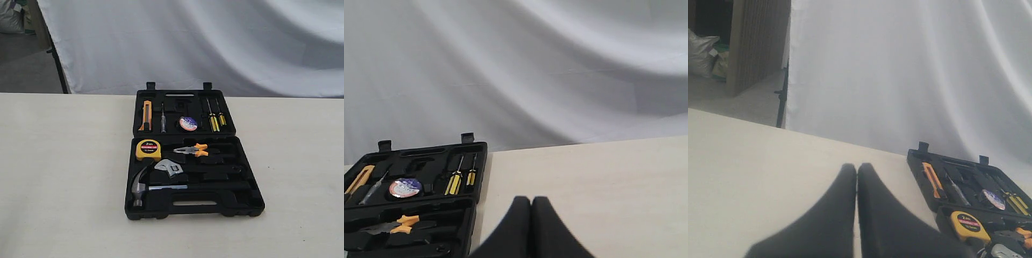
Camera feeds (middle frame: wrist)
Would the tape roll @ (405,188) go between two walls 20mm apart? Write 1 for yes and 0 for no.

0

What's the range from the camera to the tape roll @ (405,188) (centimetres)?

About 53.9cm

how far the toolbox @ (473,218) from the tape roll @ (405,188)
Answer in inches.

About 6.1in

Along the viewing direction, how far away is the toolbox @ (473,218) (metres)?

About 0.459m

